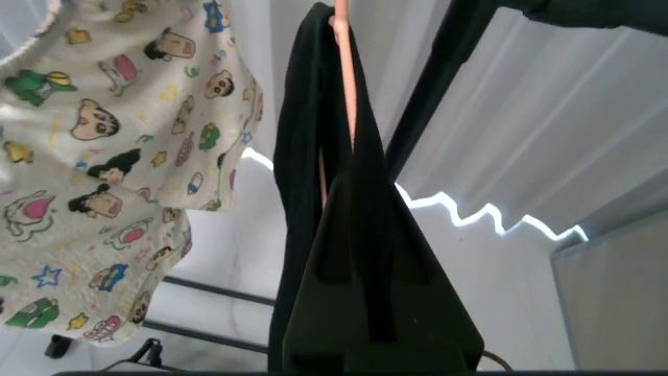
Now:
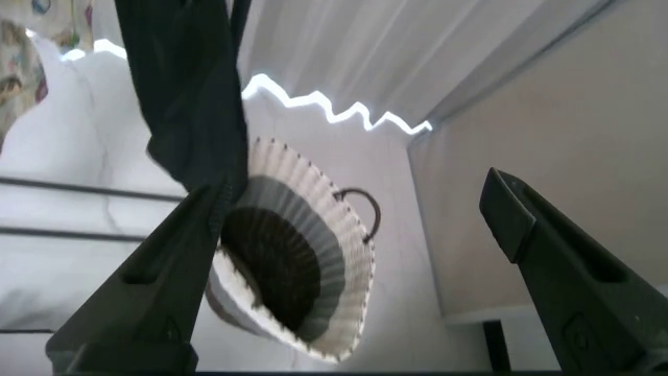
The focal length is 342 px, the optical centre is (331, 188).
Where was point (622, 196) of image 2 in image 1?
out of view
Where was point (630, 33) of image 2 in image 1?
out of view
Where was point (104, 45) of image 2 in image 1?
[249, 152]
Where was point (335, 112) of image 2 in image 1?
[462, 216]
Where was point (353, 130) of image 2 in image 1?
[482, 233]
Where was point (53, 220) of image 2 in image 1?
[188, 317]
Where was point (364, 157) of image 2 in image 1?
[496, 269]
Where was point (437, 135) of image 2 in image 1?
[595, 248]
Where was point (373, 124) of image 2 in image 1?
[507, 229]
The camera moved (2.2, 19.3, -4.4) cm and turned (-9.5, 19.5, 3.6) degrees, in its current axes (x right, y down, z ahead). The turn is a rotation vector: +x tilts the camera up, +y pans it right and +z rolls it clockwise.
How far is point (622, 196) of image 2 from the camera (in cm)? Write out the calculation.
Match in image 1: out of view, so can't triangulate
Depth ≈ 90.7 cm
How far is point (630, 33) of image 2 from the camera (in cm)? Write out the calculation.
Match in image 1: out of view, so can't triangulate
Depth ≈ 96.3 cm
